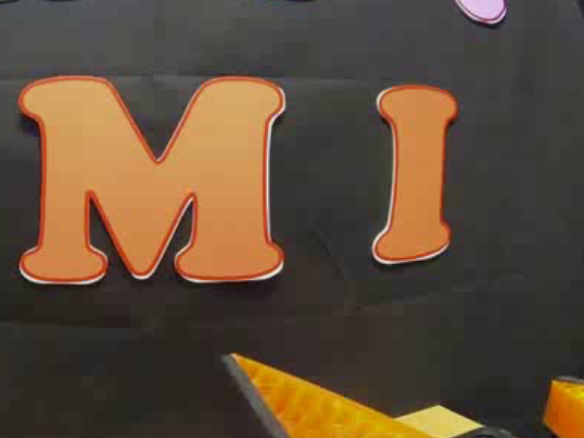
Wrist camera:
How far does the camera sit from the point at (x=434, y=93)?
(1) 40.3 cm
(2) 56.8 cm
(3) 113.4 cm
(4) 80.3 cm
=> 4
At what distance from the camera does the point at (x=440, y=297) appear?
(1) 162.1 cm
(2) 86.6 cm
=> 2
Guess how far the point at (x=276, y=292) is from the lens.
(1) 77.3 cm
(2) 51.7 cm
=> 1
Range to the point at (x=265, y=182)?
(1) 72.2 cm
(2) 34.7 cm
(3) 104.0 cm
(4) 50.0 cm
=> 1
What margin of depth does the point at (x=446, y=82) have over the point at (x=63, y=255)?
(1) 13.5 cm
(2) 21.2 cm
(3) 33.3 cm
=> 2
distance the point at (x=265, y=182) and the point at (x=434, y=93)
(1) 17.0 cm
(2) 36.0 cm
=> 2
